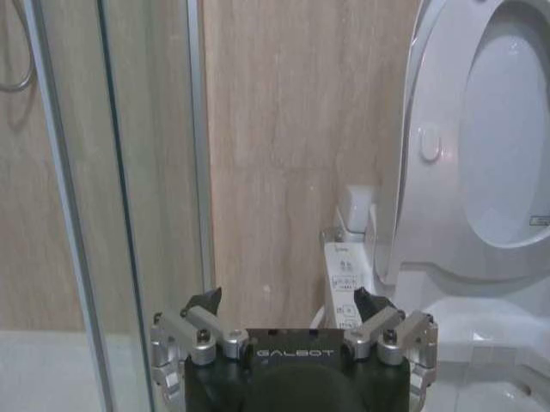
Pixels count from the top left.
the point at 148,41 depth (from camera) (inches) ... 19.1
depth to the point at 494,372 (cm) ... 42.4
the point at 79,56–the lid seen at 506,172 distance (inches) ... 26.6
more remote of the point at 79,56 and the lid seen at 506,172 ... lid seen at 506,172
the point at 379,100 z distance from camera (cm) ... 73.3
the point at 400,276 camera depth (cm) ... 45.8
